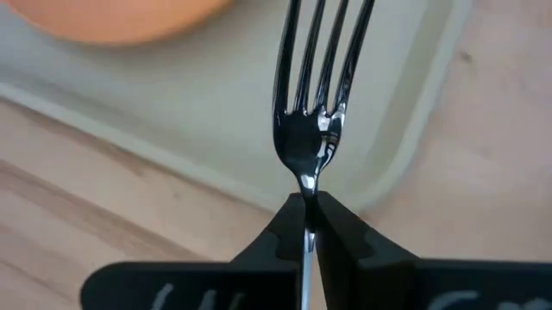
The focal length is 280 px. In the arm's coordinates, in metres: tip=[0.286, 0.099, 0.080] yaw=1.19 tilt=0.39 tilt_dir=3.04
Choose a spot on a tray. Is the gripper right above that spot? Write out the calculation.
Tray: at (169, 97)
Going straight down, the gripper lands at: (305, 184)
Offset right in the picture ≈ -0.100 m
Offset up in the picture ≈ 0.062 m
Picture right, in the arm's axes = (cos(yaw), sin(yaw)) = (cos(1.19), sin(1.19)) = (0.372, 0.928)
Picture up, in the arm's axes = (-sin(yaw), cos(yaw)) = (-0.928, 0.372)
Move = offset right × picture right + offset up × picture up = -0.100 × (0.372, 0.928) + 0.062 × (-0.928, 0.372) = (-0.095, -0.070) m
New position = tip + move = (0.286, 0.099) + (-0.095, -0.070) = (0.191, 0.029) m
Length of the move = √((-0.095)² + (-0.070)²) = 0.118 m
Lined up (within 0.02 m)? 0.118 ≥ 0.02, so no
